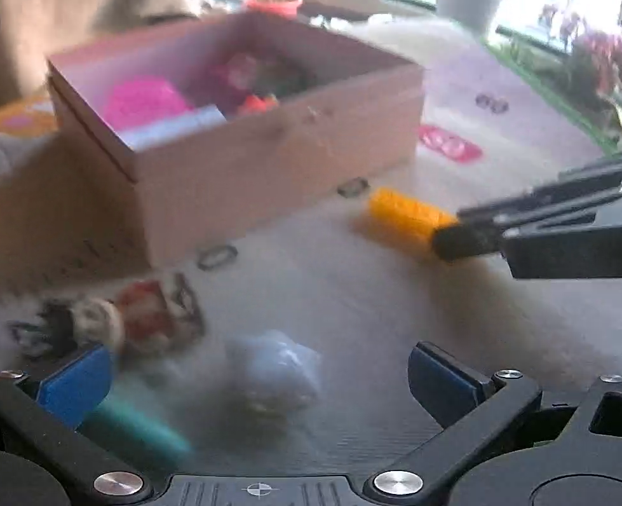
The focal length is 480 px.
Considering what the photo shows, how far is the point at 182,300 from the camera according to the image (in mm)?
195

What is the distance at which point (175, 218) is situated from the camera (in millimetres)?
217

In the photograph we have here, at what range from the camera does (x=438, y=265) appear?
24.3cm

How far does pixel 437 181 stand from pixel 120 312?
0.214 meters

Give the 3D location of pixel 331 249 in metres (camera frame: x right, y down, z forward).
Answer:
(0.011, -0.002, 0.248)

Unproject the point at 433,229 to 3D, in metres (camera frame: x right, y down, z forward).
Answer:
(0.064, -0.012, 0.242)

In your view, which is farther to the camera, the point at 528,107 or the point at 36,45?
the point at 36,45

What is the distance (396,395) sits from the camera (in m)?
0.184

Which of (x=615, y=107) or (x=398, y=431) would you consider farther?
(x=615, y=107)

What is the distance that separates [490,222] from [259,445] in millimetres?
134

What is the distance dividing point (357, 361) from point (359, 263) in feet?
0.197

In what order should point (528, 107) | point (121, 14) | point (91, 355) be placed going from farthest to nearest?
point (121, 14) → point (528, 107) → point (91, 355)

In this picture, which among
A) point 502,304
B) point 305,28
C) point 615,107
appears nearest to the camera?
point 502,304

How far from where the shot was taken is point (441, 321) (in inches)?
8.46

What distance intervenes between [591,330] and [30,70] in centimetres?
66.4

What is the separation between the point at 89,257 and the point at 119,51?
0.190m

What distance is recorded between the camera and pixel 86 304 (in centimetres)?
17.8

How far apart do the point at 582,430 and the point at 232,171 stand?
7.48 inches

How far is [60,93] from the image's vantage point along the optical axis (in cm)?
27.1

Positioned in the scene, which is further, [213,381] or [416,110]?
[416,110]

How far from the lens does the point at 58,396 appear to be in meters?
0.095

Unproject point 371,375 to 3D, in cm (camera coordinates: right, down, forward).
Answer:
(2.6, 5.0, 19.2)

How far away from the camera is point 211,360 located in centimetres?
19.2
